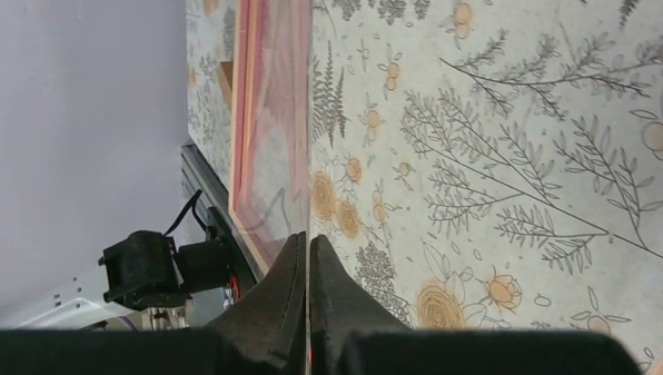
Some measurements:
* **camera depth of point 290,48:** 15.9 inches
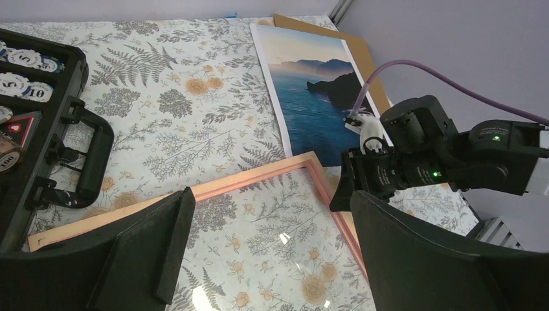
* **camera depth of point 262,288:** 16.0 inches
